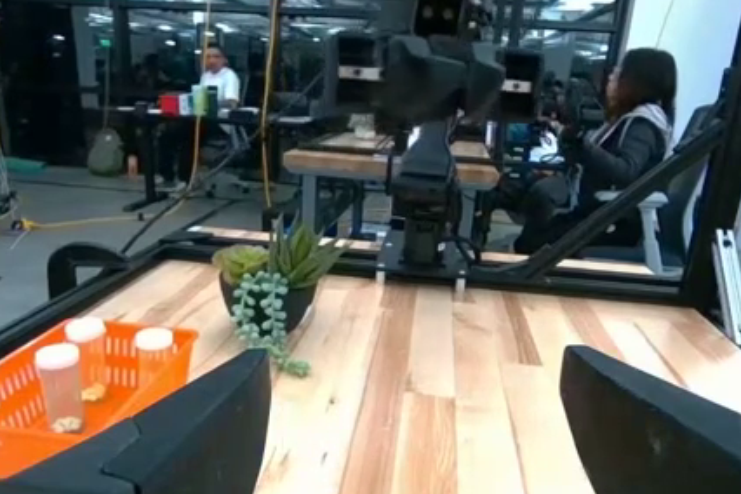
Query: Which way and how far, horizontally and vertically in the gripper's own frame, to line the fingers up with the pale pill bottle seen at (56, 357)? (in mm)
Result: Aligning the claw with the pale pill bottle seen at (56, 357) in the gripper frame takes 226 millimetres to the left and 128 millimetres down.
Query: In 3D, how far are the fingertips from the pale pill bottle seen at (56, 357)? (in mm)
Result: The fingertips are 356 millimetres from the pale pill bottle seen at (56, 357).
